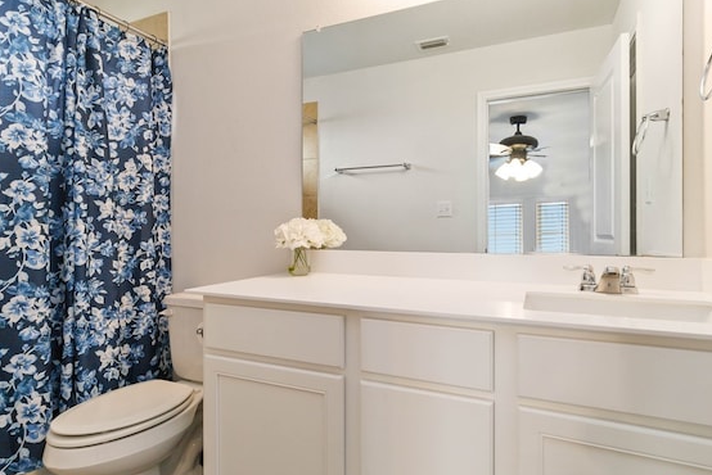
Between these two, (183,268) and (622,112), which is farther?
(183,268)

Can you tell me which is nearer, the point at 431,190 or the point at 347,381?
the point at 347,381

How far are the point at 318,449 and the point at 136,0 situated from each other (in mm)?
2459

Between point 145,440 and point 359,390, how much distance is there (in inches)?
31.9

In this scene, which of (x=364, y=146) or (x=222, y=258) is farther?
(x=222, y=258)

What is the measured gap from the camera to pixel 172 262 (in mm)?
2101

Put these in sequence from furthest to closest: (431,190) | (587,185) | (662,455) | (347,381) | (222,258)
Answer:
(222,258) → (431,190) → (587,185) → (347,381) → (662,455)

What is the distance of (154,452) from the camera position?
1367mm

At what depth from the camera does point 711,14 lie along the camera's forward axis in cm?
110

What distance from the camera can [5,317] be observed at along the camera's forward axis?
1458 mm

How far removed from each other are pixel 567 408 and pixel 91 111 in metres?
2.04

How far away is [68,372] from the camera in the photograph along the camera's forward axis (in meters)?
1.62

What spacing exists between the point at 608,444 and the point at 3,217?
1962 millimetres

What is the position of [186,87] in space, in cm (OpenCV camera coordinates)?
(-85, -76, 207)

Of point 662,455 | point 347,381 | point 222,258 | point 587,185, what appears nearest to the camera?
point 662,455

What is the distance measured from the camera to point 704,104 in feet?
3.71

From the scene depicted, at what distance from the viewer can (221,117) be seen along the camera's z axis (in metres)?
1.97

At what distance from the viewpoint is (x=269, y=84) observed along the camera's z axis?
6.07 ft

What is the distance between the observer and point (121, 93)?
187 cm

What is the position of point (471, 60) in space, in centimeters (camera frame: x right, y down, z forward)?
(42, -65, 147)

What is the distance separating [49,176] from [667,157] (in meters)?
2.20

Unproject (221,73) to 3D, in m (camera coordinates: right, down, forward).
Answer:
(-0.65, -0.79, 1.97)

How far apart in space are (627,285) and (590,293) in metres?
0.10
